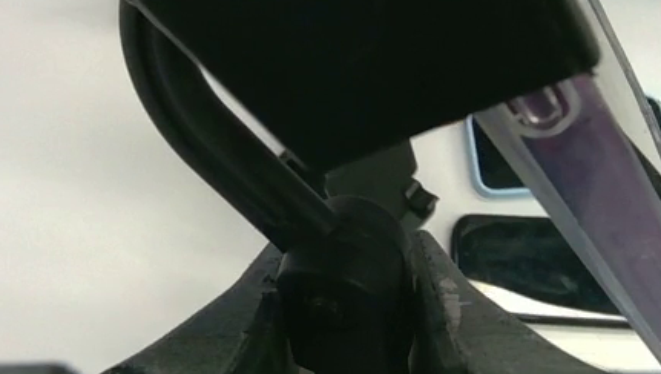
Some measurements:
Depth of the spot at pixel (466, 85) from the viewer?
[1] 0.888 m
[2] 0.407 m
[3] 0.187 m
[4] 0.085 m
[4] 0.085 m

What distance separates the spot at pixel (359, 216) from the camera?
[1] 0.072 m
[2] 0.121 m
[3] 0.043 m
[4] 0.202 m
[2] 0.121 m

Could you estimate how far the spot at pixel (344, 23) is from the camera?
[1] 0.082 m
[2] 0.121 m
[3] 0.178 m
[1] 0.082 m

How far does the spot at pixel (5, 74) lie from the point of view of this shot?
[1] 0.571 m
[2] 0.799 m
[1] 0.571 m

Is it the spot at pixel (143, 207) or the spot at pixel (374, 49) that's closer to the camera?
[1] the spot at pixel (143, 207)
[2] the spot at pixel (374, 49)
[2] the spot at pixel (374, 49)

How far apart, point to point, are the spot at pixel (5, 74) and the spot at pixel (344, 23)?
[1] 1.214 m
[2] 0.566 m
[3] 2.602 m
[4] 5.578 m
[2] 0.566 m

